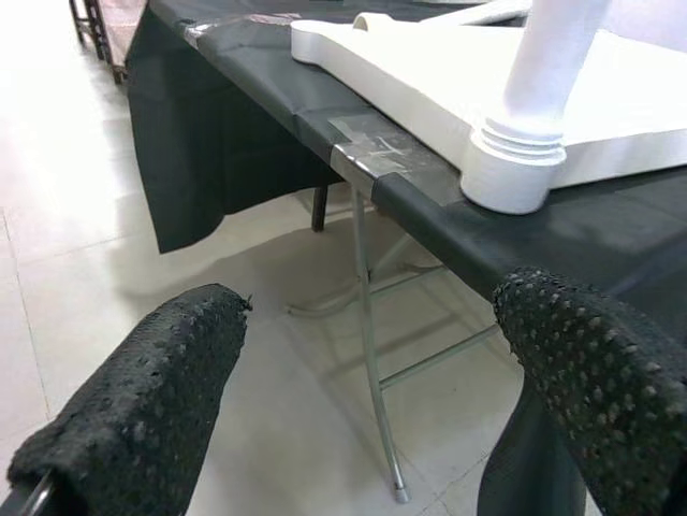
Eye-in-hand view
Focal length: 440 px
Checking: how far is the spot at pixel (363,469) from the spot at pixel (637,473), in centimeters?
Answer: 82.3
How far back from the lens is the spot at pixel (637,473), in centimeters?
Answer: 6.1
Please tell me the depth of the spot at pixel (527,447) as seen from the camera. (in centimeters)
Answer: 22.3
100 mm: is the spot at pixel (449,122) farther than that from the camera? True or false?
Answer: true
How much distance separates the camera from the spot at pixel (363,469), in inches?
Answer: 31.4
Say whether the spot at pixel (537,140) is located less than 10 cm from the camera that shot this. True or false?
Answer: false
